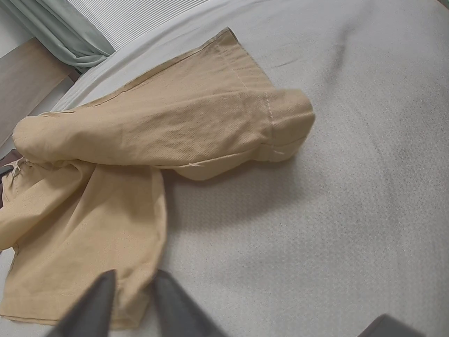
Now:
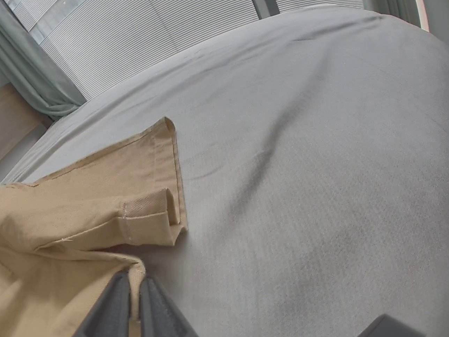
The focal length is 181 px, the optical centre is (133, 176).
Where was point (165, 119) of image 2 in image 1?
[229, 29]
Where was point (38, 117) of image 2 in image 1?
[66, 70]
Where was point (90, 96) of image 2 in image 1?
[118, 46]
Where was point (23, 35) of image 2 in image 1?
out of view
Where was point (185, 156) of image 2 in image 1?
[257, 53]
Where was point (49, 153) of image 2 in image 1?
[85, 94]
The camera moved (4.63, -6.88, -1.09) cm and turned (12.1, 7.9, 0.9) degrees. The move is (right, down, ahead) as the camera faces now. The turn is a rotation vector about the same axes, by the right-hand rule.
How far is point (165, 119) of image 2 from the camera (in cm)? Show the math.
Same point in image 1: (229, 29)
Lens distortion: too large to triangulate
Depth ≈ 23.2 cm
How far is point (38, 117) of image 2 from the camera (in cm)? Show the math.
Same point in image 1: (66, 70)
Lens distortion: too large to triangulate
Depth ≈ 122.7 cm
